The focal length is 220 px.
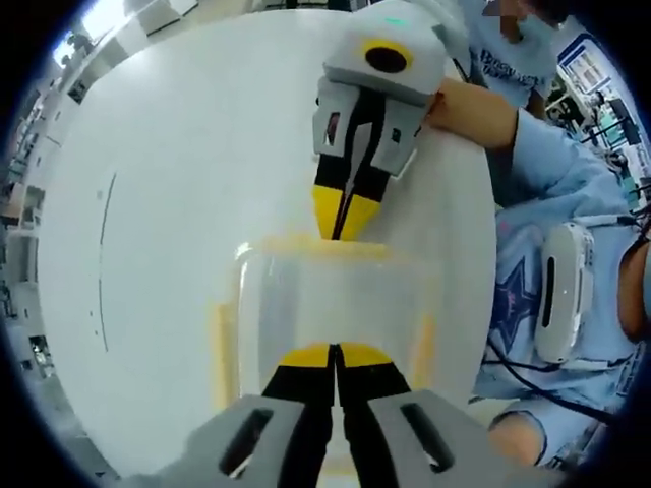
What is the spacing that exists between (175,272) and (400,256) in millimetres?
239

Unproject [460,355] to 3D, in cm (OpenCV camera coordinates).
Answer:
(15.7, 13.6, 19.9)

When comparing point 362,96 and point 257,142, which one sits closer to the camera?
point 362,96

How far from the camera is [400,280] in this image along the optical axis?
203 millimetres

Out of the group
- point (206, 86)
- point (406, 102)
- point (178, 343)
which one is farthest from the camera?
point (206, 86)

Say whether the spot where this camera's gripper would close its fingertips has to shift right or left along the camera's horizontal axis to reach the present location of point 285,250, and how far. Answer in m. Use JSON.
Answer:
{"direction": "left", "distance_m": 0.040}

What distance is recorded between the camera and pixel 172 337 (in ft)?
0.585

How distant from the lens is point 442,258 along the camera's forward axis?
20.9 centimetres

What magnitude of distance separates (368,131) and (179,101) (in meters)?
0.287

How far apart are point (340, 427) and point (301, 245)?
21.3cm

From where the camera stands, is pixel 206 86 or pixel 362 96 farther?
pixel 206 86

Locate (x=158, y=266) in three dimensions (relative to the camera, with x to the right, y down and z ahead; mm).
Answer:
(-198, 27, 186)

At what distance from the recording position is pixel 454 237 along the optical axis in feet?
0.698

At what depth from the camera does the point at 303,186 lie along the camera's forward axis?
0.675 feet

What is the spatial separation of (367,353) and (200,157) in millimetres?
253

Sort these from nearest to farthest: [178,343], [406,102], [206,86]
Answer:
1. [406,102]
2. [178,343]
3. [206,86]

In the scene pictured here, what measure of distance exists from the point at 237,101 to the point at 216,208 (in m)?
0.149

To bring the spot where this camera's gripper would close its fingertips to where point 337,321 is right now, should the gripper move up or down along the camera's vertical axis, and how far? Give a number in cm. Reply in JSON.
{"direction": "down", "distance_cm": 2.4}

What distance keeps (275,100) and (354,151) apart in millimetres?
124

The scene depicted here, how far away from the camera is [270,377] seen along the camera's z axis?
18.3cm

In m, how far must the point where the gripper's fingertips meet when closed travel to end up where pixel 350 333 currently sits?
0.082

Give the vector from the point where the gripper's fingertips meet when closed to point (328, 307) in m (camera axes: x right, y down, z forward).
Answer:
(0.000, 0.010, 0.071)

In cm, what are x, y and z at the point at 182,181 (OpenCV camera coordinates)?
(-17.2, -7.2, 19.8)

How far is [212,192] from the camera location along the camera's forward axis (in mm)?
199

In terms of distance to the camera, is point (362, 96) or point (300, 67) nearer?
point (362, 96)

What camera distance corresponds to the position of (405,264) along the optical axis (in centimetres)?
20.5

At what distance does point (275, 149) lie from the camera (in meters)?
0.208
